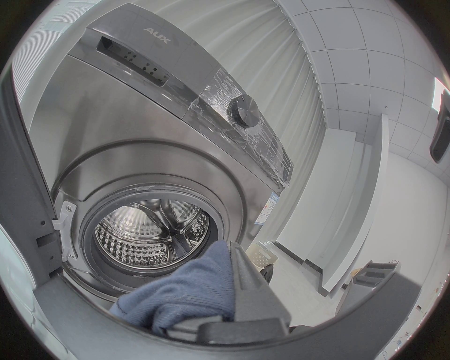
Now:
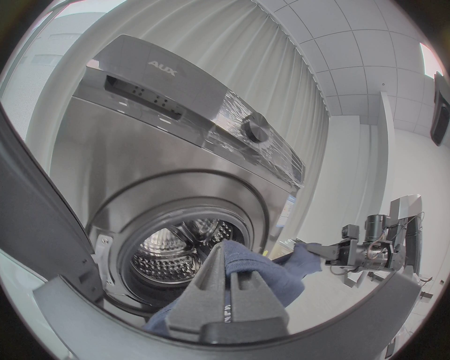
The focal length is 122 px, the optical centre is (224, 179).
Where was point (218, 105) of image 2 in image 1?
[208, 79]
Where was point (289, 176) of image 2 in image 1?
[274, 172]
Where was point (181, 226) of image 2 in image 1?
[158, 211]
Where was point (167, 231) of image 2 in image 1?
[144, 215]
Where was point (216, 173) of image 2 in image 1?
[195, 151]
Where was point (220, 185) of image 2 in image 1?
[197, 167]
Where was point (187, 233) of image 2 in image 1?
[164, 219]
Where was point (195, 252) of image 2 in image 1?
[170, 240]
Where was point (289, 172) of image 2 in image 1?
[275, 167]
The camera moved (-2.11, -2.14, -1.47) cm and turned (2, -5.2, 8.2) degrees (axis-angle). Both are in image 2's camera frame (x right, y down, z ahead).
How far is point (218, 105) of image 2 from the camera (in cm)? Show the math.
Match in image 1: (208, 79)
Lens distortion: too large to triangulate
Estimated depth ~ 17.4 cm
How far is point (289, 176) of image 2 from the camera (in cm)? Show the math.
Match in image 1: (274, 172)
Lens distortion: too large to triangulate
Estimated depth ~ 31.1 cm
